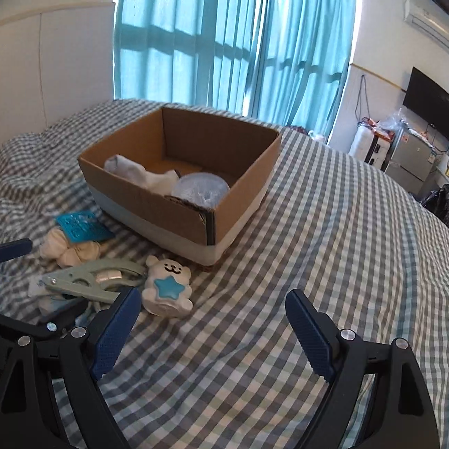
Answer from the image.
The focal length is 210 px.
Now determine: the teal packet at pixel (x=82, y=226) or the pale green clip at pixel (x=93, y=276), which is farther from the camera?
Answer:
The teal packet.
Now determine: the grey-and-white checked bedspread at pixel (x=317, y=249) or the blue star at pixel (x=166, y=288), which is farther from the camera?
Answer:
The grey-and-white checked bedspread.
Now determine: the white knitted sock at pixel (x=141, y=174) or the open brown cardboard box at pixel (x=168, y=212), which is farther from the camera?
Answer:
The white knitted sock.
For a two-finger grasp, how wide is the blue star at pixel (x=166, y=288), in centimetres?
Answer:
Around 2.6 cm.
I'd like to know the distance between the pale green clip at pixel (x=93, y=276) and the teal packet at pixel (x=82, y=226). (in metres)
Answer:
Around 0.096 m.
